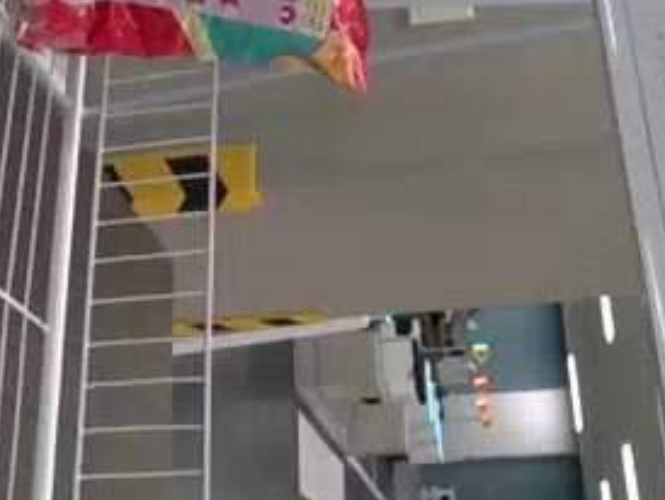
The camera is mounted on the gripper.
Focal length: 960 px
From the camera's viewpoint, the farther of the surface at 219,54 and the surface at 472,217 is the surface at 472,217.
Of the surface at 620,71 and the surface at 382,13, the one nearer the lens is the surface at 620,71.
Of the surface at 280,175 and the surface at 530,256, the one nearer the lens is the surface at 280,175.
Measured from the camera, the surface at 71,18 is fifty-seven centimetres away.
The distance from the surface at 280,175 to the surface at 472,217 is forty-one centimetres.
